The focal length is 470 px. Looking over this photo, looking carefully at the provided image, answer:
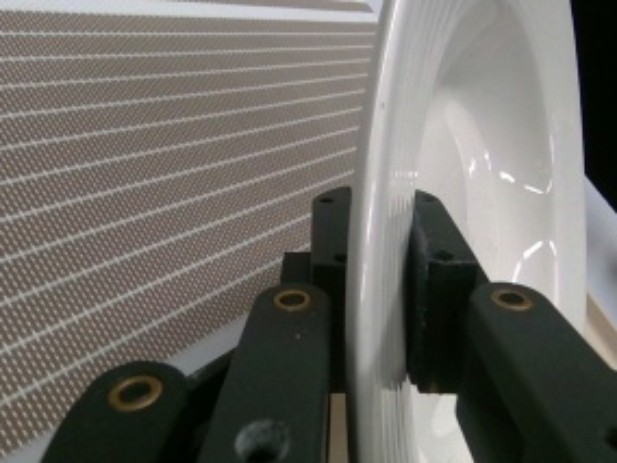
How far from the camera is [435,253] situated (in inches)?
3.15

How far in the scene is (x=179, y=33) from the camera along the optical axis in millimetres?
241

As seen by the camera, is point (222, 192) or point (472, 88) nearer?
point (472, 88)

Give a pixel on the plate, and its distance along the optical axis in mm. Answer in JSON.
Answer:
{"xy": [470, 179], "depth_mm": 177}

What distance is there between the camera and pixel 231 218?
201mm

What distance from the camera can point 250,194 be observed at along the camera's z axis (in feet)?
0.701

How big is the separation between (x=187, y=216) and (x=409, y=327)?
12.5 centimetres

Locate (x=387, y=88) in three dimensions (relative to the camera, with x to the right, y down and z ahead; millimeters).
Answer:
(13, -23, 74)

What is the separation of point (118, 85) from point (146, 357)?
0.117m

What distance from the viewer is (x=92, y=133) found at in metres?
0.183

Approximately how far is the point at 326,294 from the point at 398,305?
0.014 meters

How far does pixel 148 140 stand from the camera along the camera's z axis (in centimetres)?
19.6

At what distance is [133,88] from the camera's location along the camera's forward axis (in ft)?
0.675

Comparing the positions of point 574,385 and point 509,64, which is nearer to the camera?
point 574,385

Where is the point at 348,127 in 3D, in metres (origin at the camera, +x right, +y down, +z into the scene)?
(0.025, -0.064, 0.287)

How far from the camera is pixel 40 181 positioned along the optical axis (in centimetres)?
16.2

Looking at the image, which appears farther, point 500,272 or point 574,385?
point 500,272

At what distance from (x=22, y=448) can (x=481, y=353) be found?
0.396 feet
